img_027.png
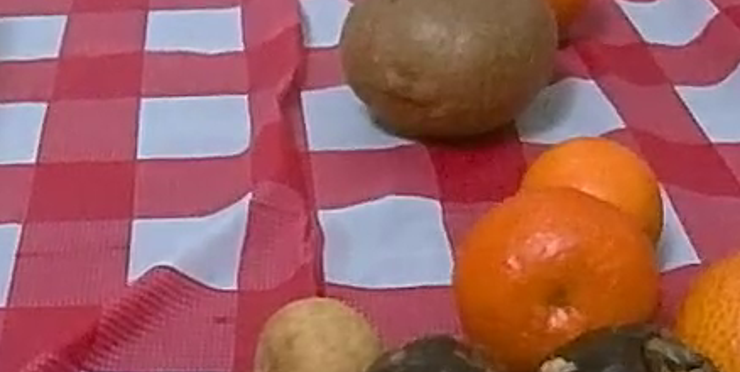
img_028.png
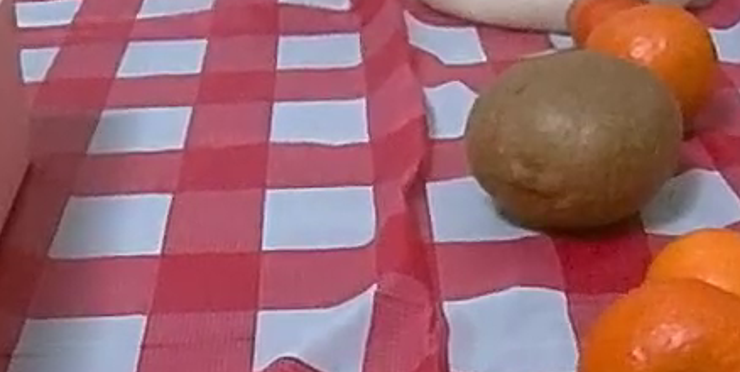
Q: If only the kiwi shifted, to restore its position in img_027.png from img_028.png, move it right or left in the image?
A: left
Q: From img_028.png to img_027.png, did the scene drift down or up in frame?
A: up
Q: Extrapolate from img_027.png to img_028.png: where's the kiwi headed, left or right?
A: right
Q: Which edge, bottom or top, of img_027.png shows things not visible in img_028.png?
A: bottom
